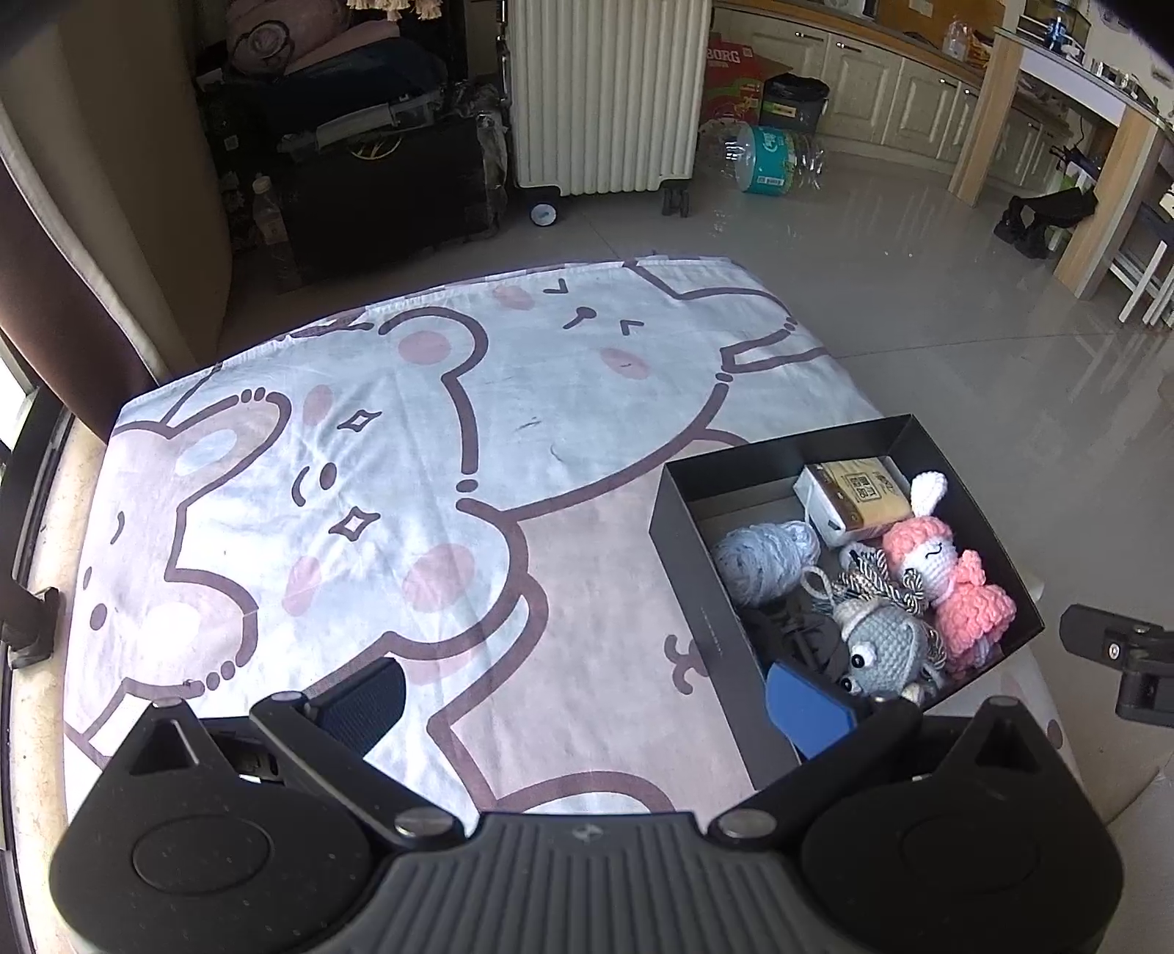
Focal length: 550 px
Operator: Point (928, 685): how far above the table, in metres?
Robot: Roughly 0.05 m.
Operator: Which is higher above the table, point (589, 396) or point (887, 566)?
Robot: Point (887, 566).
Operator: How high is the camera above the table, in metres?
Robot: Roughly 0.30 m.
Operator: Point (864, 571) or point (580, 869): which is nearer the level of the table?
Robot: Point (864, 571).
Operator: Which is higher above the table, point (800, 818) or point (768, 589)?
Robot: Point (800, 818).
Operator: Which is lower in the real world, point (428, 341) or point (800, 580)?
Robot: Point (428, 341).
